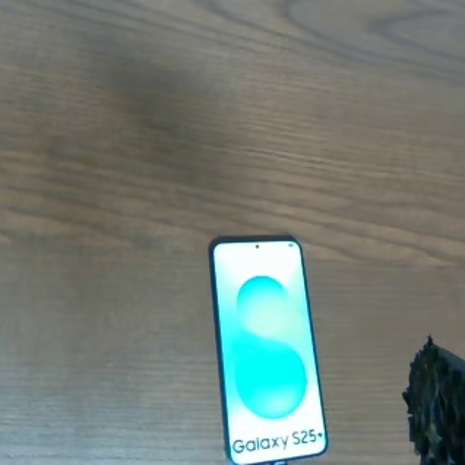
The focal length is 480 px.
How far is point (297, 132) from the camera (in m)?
0.423
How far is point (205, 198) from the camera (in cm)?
38.1
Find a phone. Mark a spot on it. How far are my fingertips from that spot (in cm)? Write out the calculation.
Where the fingertips would meet: at (193, 370), depth ~ 9.5 cm
Phone: at (268, 357), depth ~ 34.9 cm
Forward = object depth - fingertip depth = 34.9 - 9.5 = 25.4 cm
Right of the fingertips ~ 5.2 cm
Down from the fingertips ~ 8.0 cm
Distance = sqrt(forward**2 + right**2 + down**2) = sqrt(25.4**2 + 5.2**2 + 8.0**2) = 27.1 cm
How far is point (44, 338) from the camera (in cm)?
32.0
